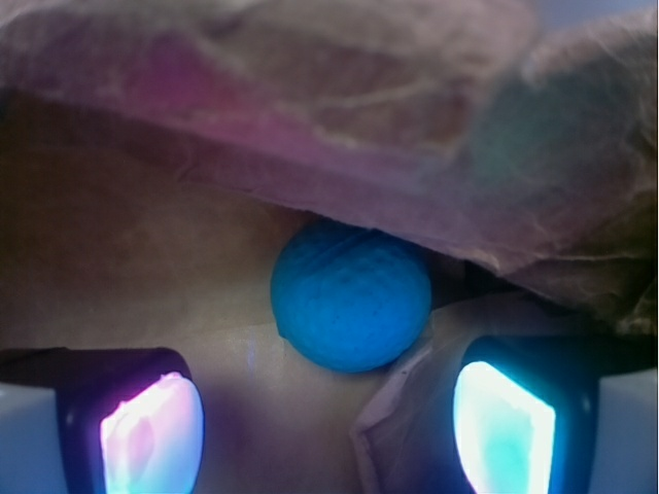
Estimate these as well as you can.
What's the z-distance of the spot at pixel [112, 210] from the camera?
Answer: 8.8 cm
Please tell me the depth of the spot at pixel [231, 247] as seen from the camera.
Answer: 10.2 cm
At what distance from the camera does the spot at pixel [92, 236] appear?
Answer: 9.1 cm
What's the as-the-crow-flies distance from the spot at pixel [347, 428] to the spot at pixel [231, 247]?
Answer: 6.2 cm
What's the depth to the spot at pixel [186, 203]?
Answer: 9.2 cm
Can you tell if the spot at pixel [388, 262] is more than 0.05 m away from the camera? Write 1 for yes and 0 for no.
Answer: 1
